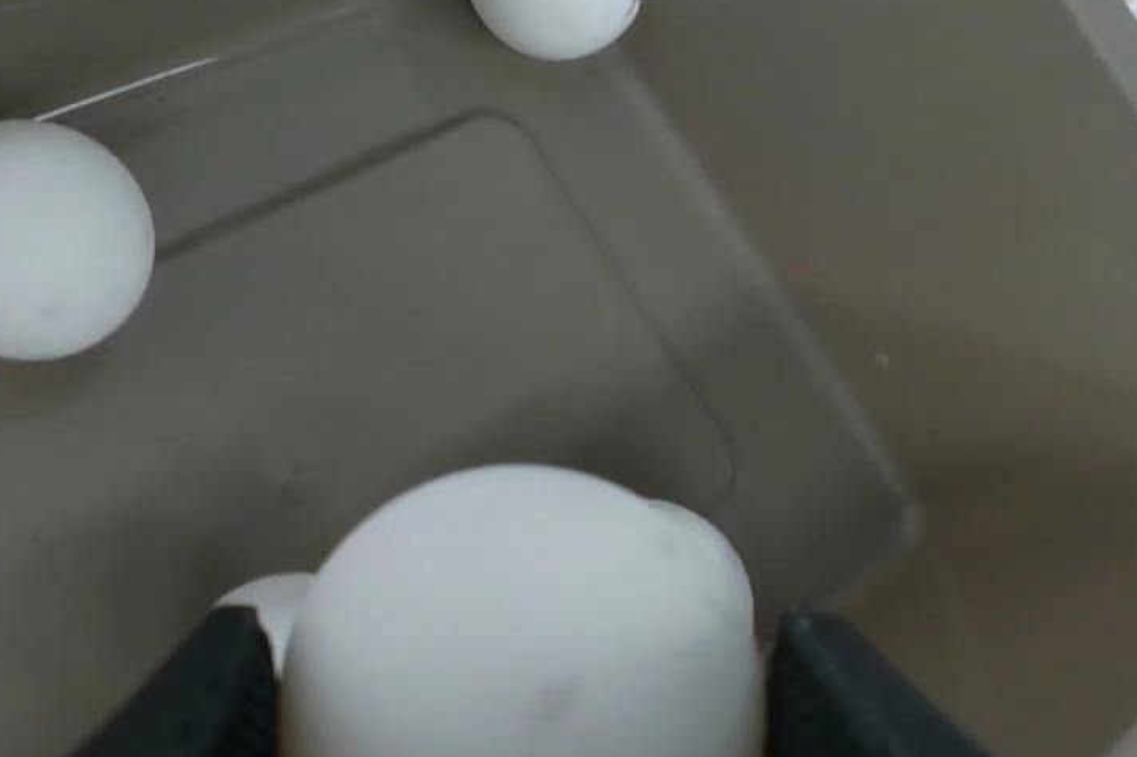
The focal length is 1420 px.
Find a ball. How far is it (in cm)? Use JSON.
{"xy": [22, 212], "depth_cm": 22.0}
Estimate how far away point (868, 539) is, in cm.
31.7
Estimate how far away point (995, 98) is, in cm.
27.4
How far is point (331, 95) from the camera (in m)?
0.301
